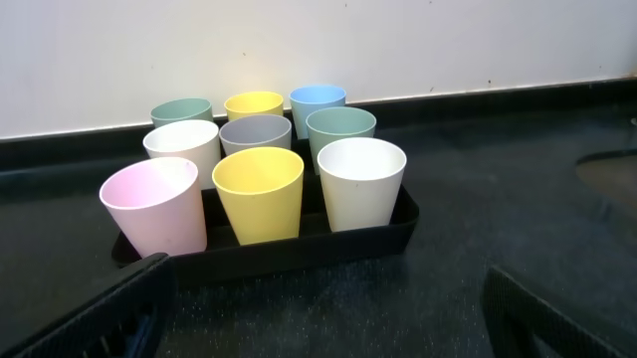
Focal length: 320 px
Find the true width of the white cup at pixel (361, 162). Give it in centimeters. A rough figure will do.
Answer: 6 centimeters
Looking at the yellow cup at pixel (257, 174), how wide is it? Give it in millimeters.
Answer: 63 millimeters
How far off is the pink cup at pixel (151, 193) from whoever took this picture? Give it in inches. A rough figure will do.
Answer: 11 inches
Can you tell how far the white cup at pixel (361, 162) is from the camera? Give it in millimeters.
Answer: 300 millimeters
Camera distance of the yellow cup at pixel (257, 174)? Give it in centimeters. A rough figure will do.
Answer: 29 centimeters
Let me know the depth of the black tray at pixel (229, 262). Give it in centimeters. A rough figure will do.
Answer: 26 centimeters
